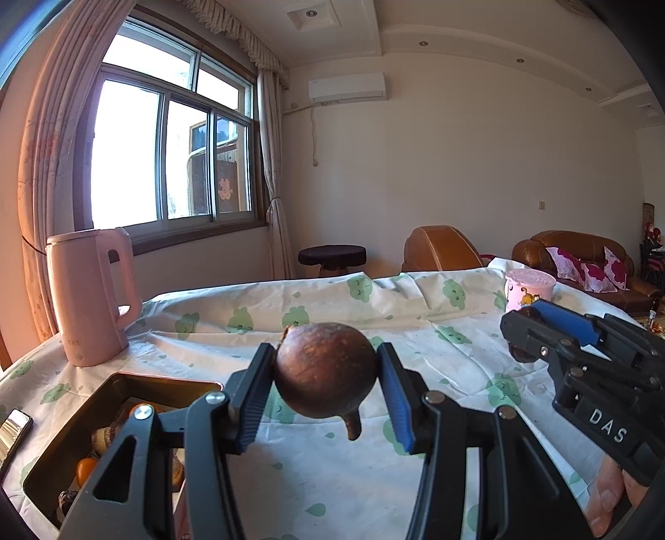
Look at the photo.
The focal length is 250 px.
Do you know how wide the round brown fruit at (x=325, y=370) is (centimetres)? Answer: 4.3 centimetres
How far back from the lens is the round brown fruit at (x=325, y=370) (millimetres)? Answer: 96 millimetres
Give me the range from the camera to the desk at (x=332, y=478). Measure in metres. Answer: 0.151 metres
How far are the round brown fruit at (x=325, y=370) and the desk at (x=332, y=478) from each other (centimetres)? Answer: 12.6 centimetres
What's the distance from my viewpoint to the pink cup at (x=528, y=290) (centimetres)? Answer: 31.7 centimetres
